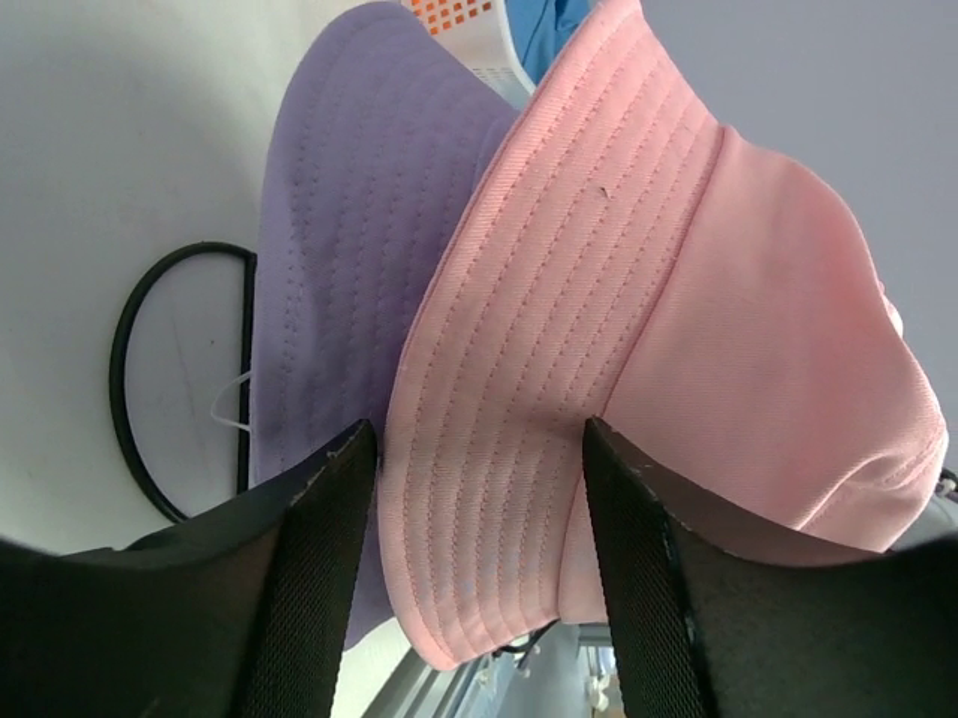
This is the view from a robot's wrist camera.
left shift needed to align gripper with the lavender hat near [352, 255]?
yes
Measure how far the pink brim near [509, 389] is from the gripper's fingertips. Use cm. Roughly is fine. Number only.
2
